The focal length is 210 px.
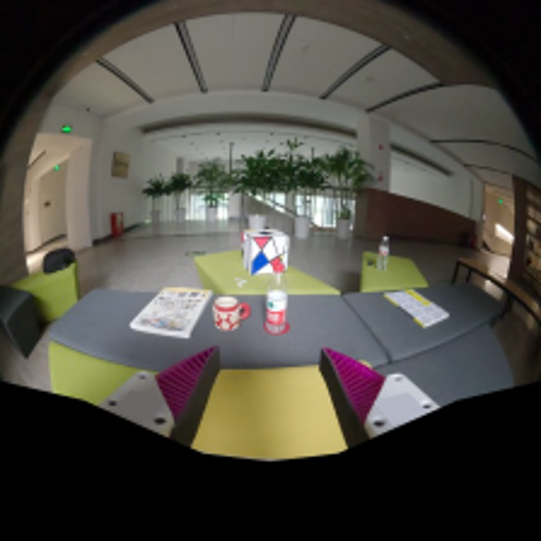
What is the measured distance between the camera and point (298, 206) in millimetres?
5215

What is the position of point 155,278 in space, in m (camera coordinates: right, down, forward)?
(-1.211, 0.097, 1.991)

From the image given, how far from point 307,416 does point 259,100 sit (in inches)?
194.49

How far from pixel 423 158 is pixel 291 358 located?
8.059m

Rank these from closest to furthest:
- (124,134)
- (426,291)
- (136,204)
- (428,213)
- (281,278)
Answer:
(281,278) → (426,291) → (124,134) → (428,213) → (136,204)

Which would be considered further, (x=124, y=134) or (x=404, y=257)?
(x=124, y=134)

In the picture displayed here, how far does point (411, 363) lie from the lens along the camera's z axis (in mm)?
500

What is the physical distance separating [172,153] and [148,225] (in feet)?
10.839

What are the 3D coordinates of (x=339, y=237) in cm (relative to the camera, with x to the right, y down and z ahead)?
(143.7, -66.9, 425.5)

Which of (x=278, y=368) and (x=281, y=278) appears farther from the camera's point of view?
(x=281, y=278)

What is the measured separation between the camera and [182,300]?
821 millimetres

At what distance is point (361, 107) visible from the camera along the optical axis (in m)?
3.136

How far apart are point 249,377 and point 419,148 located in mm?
7233

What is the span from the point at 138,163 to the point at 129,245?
3077 millimetres

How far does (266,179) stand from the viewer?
139.21 inches

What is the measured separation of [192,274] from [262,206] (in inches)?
141.94

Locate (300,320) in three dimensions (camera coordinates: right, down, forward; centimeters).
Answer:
(10.9, 18.4, 75.4)

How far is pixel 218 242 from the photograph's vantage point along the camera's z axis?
11.636ft

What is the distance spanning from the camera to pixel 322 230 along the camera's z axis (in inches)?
197.26

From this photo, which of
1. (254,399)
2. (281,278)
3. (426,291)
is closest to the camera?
(254,399)

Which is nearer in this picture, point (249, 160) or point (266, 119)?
point (249, 160)

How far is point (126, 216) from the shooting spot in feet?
14.904

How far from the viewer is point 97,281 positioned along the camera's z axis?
180.9 centimetres
